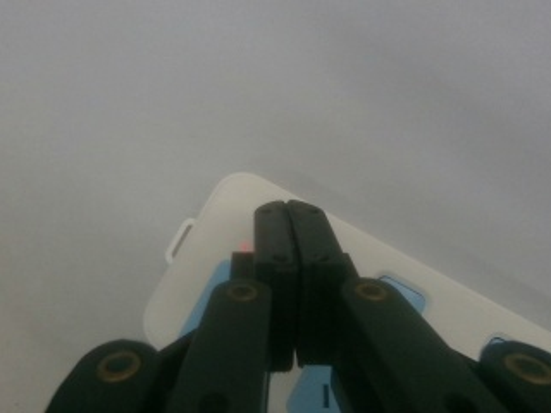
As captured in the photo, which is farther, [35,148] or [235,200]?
[35,148]

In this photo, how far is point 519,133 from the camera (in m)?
0.171

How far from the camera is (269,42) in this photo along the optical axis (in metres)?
0.172

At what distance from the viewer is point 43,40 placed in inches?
6.63

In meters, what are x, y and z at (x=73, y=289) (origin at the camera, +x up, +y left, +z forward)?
(-0.036, 0.087, 0.155)

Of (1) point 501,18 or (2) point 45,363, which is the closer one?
(2) point 45,363

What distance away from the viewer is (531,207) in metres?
0.167

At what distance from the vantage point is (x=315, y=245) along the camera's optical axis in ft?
0.280

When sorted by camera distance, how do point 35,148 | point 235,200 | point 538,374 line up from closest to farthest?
point 538,374 → point 235,200 → point 35,148

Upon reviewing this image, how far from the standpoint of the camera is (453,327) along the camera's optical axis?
0.426ft

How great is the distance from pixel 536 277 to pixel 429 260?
1.76 inches

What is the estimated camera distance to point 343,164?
0.166 metres

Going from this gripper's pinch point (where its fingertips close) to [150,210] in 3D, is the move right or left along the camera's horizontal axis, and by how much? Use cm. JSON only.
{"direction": "left", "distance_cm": 5.6}

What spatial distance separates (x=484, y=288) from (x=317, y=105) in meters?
0.105

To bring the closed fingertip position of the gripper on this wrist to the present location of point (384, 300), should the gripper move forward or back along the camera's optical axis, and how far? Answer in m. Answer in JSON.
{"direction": "back", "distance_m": 0.043}

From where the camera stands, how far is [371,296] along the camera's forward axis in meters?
0.071

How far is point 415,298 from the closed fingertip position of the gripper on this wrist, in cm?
5.5

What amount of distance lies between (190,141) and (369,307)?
12.1cm

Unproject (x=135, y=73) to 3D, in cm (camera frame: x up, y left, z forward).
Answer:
(6.2, 6.5, 16.8)

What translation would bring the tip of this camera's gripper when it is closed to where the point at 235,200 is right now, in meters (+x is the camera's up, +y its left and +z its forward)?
(0.009, 0.016, 0.021)

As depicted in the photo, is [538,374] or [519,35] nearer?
[538,374]

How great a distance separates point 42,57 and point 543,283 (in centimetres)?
24.3

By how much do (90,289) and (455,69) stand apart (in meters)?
0.189

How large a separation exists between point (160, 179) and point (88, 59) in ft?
0.222

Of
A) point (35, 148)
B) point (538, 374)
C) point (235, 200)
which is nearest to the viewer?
point (538, 374)

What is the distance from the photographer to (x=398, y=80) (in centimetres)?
17.2

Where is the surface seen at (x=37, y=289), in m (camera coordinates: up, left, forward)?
(-0.036, 0.103, 0.154)
